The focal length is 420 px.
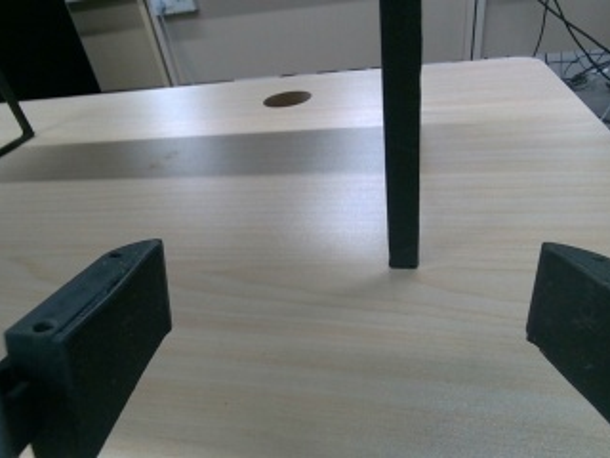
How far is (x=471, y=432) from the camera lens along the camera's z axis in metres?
0.087

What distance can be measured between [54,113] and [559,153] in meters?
0.359

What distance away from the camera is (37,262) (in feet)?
0.526

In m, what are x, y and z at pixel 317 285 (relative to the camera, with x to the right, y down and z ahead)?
(0.004, 0.018, 0.130)

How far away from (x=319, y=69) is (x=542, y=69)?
90.9 centimetres

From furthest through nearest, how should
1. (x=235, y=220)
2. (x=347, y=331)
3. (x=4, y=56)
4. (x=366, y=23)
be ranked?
1. (x=366, y=23)
2. (x=4, y=56)
3. (x=235, y=220)
4. (x=347, y=331)

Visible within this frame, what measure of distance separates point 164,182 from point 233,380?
0.419 ft

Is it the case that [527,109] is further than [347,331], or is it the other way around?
[527,109]

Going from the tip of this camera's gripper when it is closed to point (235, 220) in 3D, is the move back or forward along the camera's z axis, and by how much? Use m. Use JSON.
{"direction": "forward", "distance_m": 0.055}

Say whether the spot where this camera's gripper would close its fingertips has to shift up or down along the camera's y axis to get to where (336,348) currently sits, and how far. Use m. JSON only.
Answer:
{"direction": "down", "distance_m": 0.025}

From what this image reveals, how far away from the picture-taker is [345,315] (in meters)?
0.118

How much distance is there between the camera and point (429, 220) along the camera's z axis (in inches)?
5.97

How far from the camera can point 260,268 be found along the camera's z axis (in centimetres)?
14.1

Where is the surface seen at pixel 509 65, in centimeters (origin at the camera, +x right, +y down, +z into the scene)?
(14.8, -11.7, 29.6)

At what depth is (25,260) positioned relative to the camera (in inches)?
6.38

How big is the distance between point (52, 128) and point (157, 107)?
7.6cm

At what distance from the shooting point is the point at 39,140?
28.4 centimetres

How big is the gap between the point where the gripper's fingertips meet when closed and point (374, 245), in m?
0.034

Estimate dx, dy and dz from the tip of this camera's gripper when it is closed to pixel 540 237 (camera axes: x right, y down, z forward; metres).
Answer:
(0.068, -0.004, 0.024)

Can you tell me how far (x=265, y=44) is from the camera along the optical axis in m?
1.098

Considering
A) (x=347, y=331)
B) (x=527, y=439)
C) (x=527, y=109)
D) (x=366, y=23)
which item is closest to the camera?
(x=527, y=439)

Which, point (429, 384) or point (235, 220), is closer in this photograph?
point (429, 384)

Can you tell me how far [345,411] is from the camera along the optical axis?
0.309 ft

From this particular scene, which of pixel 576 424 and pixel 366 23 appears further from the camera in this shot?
pixel 366 23

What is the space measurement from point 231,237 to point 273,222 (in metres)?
0.017

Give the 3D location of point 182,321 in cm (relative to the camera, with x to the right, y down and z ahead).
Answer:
(-3.7, 2.8, 12.4)

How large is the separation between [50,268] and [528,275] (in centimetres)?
16.5
